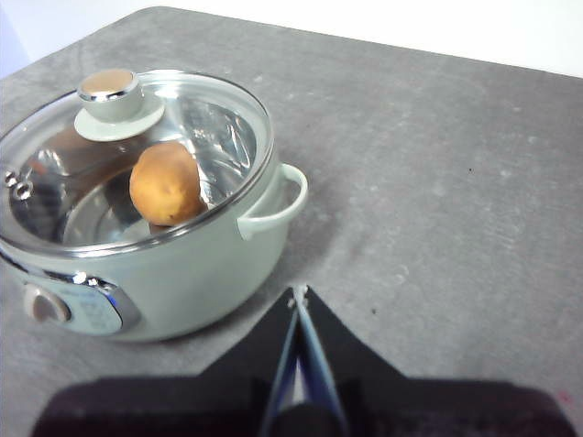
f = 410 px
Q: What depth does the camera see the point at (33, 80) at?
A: I'd estimate 750 mm.
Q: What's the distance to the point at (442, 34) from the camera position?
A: Somewhere near 694 mm.
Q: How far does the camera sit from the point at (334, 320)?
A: It's about 104 mm away.
